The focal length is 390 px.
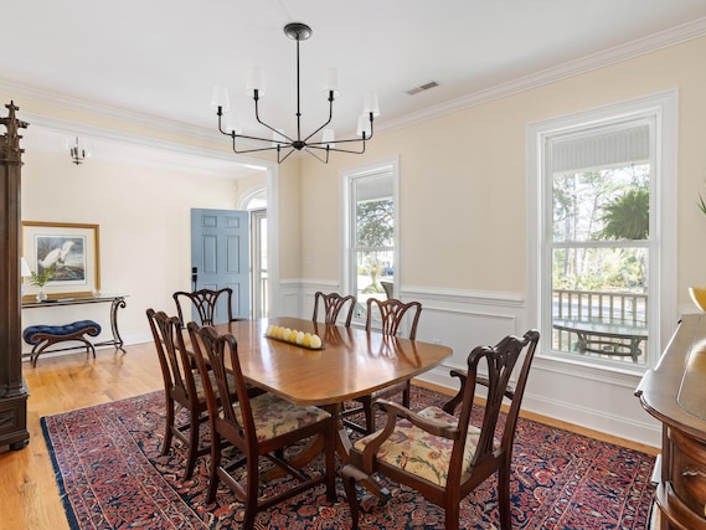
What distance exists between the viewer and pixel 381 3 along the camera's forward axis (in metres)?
2.25

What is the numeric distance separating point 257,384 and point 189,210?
16.9 feet

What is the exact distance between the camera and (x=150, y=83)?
327cm

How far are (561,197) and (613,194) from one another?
1.18 ft

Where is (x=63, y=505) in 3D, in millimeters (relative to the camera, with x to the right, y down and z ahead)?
(-1490, 1242, 2036)

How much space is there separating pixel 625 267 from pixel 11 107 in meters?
4.32

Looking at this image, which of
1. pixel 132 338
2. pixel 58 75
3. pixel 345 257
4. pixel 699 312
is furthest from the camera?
pixel 132 338

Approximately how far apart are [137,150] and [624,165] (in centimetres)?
552

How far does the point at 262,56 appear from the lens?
111 inches

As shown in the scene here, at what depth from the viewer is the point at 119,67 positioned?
2995mm

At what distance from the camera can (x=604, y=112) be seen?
9.22 ft

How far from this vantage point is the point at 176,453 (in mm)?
2539

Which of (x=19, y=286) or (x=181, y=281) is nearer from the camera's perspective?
(x=19, y=286)

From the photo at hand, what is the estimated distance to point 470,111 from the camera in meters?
3.56

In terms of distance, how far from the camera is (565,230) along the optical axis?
3146 mm

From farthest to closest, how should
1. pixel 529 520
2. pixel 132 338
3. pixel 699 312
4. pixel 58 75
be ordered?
pixel 132 338, pixel 58 75, pixel 699 312, pixel 529 520

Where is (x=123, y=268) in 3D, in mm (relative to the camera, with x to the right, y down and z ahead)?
(-3294, 54, 5660)

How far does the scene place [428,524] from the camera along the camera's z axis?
1.87m

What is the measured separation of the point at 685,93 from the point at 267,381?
3.09 m

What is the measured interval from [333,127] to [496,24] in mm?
2282

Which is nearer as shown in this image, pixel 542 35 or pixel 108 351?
pixel 542 35

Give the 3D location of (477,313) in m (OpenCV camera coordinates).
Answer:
(1.12, 0.44, 3.53)

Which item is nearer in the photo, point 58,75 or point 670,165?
point 670,165
